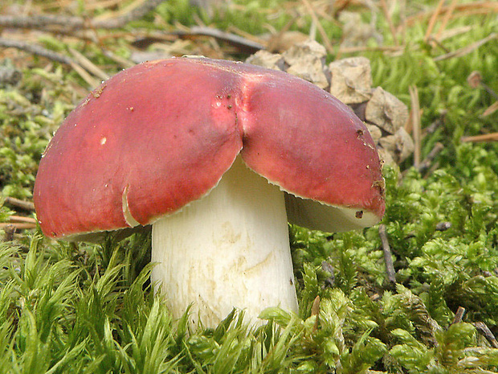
[request] In this picture, how far from the camera is the white mushroom stem at (x=226, y=251)?
[reply] Roughly 17.5cm from the viewpoint.
[request] What is the Euclidean distance between the dry grass blade at (x=467, y=48) and the small stick on moss at (x=415, y=124)?
[reply] Estimated: 5.8cm.
[request] Between the mushroom at (x=210, y=176) and the dry grass blade at (x=467, y=48), which is at greater depth?
[reply] The dry grass blade sits farther back.
